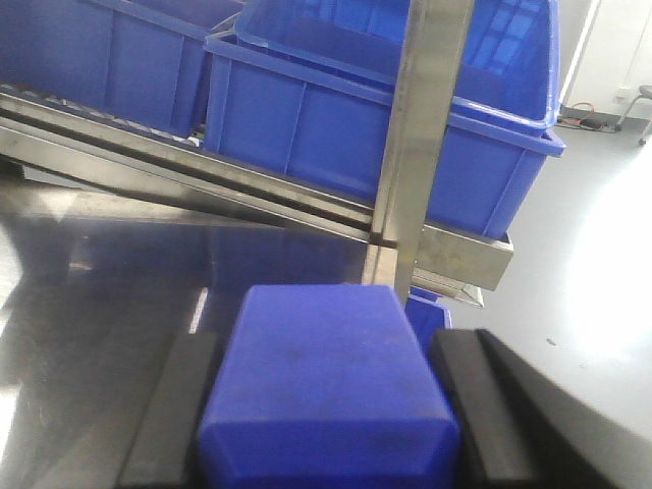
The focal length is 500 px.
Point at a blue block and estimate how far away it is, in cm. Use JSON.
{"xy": [327, 397], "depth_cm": 8.3}
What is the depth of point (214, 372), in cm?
9.5
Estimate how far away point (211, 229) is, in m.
0.617
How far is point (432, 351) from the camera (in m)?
0.105
